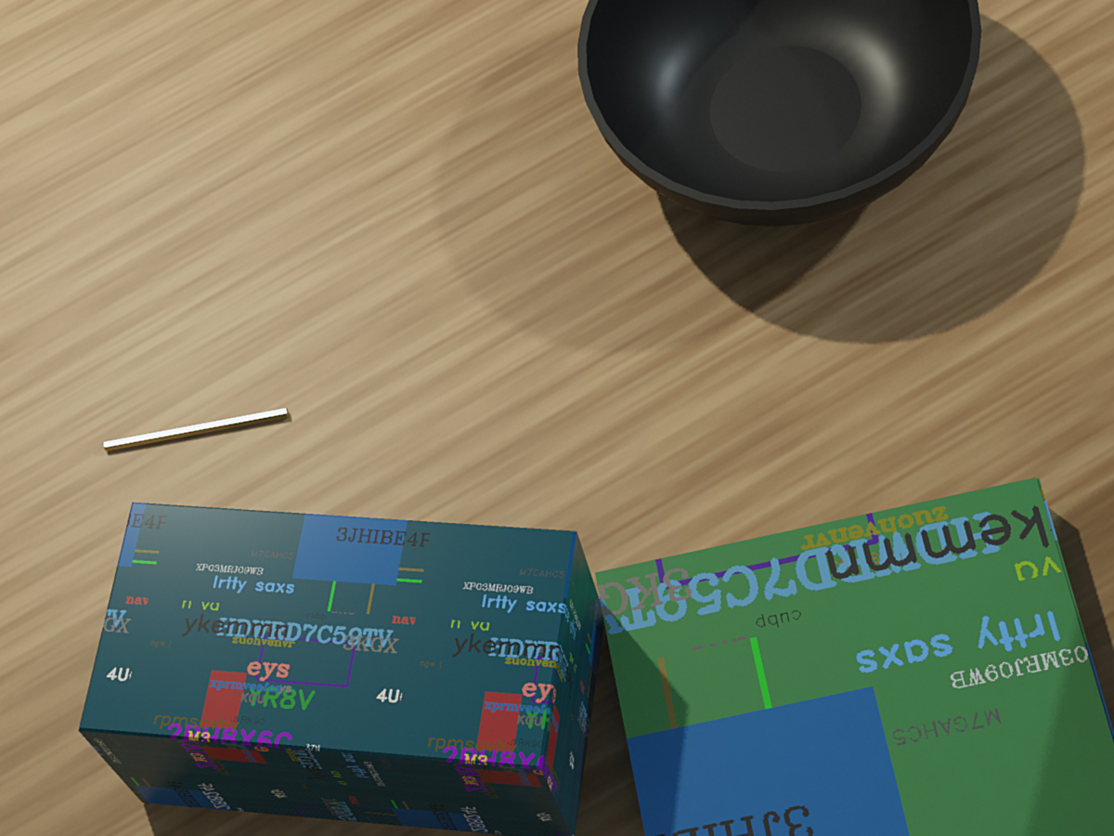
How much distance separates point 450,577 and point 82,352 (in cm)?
20.0

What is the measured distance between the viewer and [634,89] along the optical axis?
0.866m

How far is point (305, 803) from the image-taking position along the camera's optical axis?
2.508ft

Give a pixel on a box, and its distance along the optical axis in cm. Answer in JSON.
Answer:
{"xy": [349, 669], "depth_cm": 72.7}

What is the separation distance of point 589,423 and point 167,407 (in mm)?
145

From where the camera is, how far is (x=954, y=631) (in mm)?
756

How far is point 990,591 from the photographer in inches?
29.95

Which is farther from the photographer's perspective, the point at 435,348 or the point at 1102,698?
the point at 435,348

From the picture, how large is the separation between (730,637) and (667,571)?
0.030 m

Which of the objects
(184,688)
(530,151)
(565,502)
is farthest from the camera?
(530,151)

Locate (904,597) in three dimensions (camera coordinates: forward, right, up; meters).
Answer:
(0.764, 0.105, -0.054)

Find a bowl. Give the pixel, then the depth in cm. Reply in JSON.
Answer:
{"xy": [776, 97], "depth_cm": 87.0}

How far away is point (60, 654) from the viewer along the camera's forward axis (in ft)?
2.678

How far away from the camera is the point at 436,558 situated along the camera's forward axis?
2.425 feet

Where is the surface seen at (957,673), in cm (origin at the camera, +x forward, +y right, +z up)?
(75.0, 11.9, -7.6)

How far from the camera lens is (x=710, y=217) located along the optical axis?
0.856 m

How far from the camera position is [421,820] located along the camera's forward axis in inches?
30.05

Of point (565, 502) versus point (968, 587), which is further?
point (565, 502)

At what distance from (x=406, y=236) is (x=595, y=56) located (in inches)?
3.55
